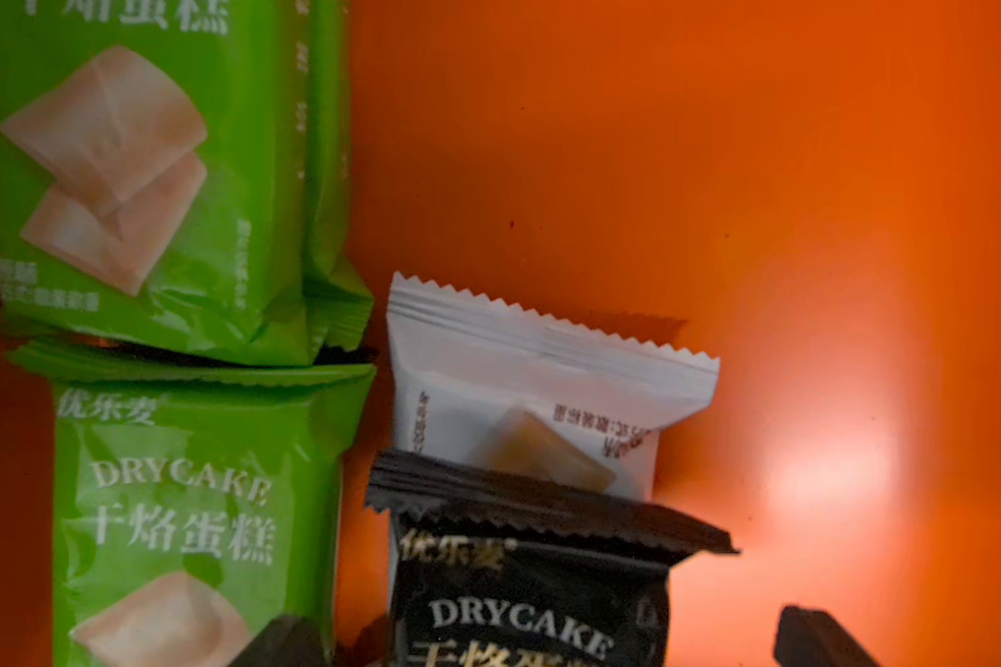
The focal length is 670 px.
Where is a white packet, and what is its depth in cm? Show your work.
Location: (529, 394)
Edge pixels: (391, 359), (659, 430)
Span in the image = sqrt((659 - 391)^2 + (430 - 359)^2) = 277 px
Actual span ≈ 4.6 cm
Depth = focal length * actual span / span in the image = 670 * 4.6 / 277 = 11.1 cm
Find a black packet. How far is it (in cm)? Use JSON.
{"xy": [529, 612], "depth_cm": 9.8}
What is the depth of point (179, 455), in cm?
10.0
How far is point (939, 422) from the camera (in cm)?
12.1
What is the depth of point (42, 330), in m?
0.102
